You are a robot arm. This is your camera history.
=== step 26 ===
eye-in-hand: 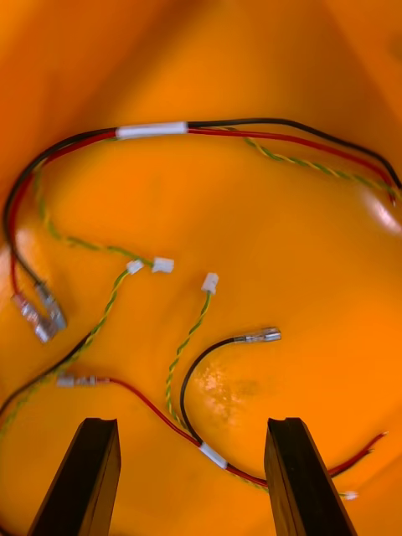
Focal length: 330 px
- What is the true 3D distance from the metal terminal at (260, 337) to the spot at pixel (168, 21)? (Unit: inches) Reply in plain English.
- I get 5.2 inches.
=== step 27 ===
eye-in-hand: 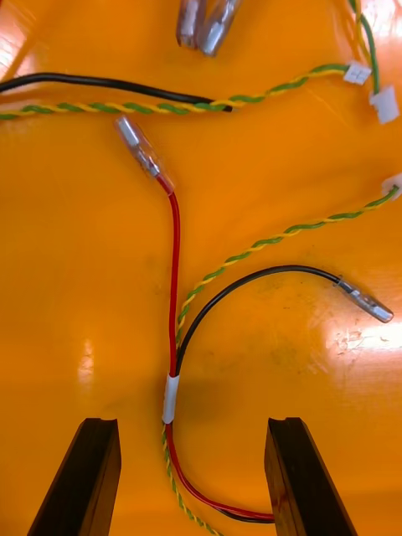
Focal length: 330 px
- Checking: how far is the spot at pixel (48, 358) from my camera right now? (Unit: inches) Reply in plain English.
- Approximately 4.6 inches.
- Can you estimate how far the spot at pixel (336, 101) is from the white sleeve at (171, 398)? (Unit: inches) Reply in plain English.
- Roughly 4.3 inches.
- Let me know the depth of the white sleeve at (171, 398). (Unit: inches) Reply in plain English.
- It's about 4.8 inches away.
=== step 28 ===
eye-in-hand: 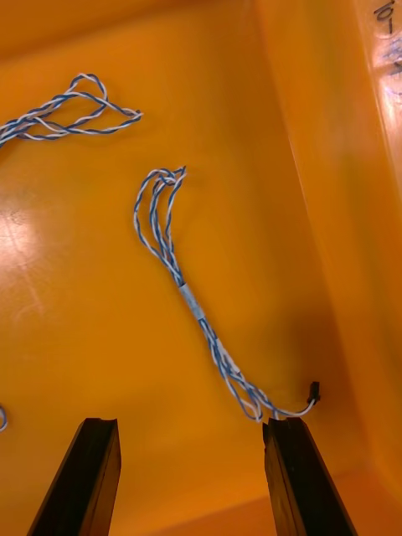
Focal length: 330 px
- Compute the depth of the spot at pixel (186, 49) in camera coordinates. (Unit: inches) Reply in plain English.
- Its depth is about 6.3 inches.
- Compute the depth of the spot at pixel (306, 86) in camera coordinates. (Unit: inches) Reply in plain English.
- Approximately 5.9 inches.
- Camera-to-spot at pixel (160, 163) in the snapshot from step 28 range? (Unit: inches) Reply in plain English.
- 6.6 inches.
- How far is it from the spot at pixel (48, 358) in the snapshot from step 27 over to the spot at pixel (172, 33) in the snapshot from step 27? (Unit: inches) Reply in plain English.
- Around 4.2 inches, point to point.
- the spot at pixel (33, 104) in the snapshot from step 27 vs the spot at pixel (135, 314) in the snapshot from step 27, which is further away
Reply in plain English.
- Looks like the spot at pixel (135, 314) in the snapshot from step 27.
